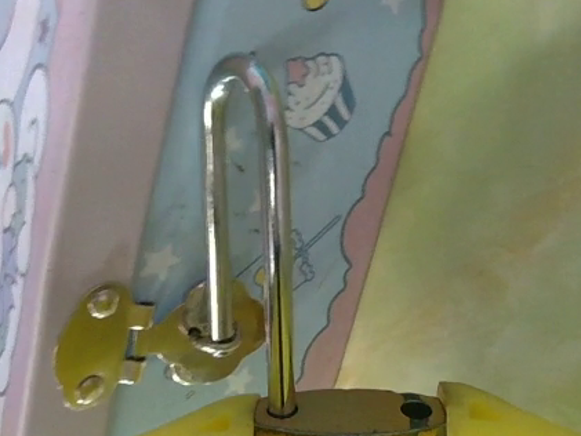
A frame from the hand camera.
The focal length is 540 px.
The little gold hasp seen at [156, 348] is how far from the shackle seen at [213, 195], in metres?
0.031 meters
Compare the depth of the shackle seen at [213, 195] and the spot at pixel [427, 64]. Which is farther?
the spot at pixel [427, 64]
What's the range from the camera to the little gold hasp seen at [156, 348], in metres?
0.103 meters
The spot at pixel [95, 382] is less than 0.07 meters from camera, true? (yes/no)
no
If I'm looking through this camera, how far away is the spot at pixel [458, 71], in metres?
0.114 meters
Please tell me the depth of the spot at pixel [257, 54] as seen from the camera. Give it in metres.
0.095 meters
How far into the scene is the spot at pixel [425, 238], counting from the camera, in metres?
0.119 meters
